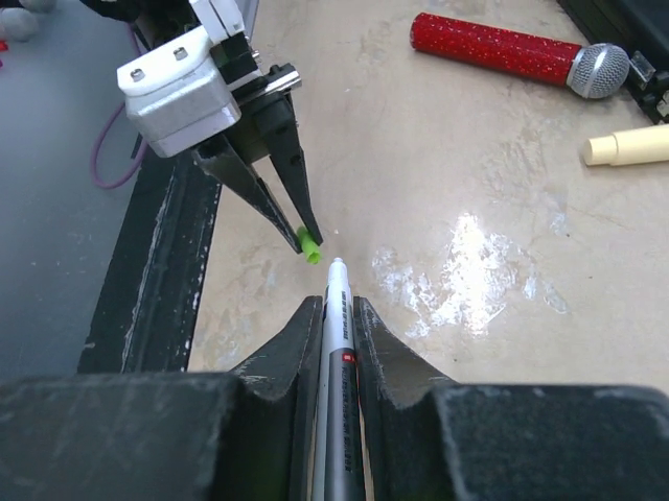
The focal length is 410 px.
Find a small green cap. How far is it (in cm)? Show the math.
Position in the image: (309, 249)
Edge pixels: (300, 228), (317, 262)
Apparent size = √((317 - 300)² + (262 - 228)²) = 38 px
Actual size ≈ 3.1 cm
Depth = focal length × actual size / apparent size = 410 × 3.1 / 38 = 33.4 cm
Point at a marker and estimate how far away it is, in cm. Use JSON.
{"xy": [338, 461], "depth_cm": 8.9}
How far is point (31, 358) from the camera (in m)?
0.408
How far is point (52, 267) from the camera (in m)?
0.453
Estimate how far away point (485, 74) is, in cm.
46.6
